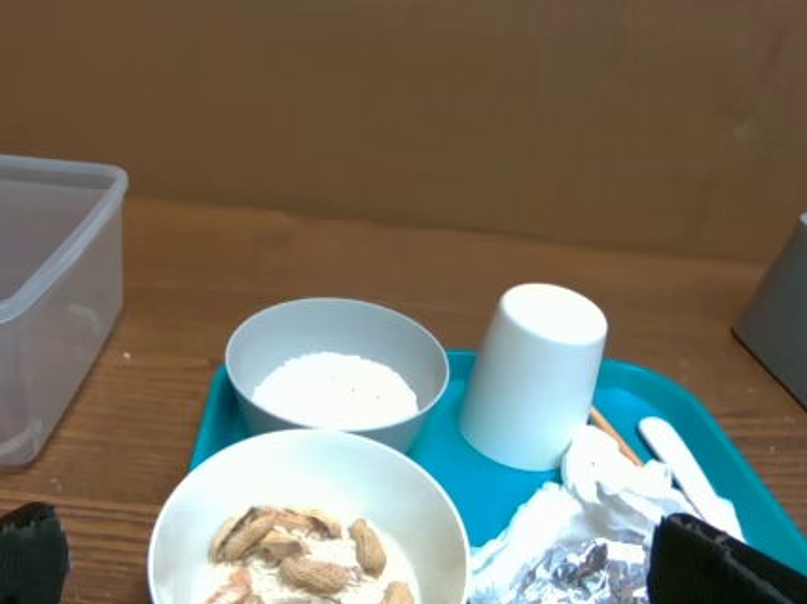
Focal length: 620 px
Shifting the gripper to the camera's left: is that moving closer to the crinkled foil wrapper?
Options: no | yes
no
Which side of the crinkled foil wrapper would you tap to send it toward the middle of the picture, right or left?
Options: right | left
right
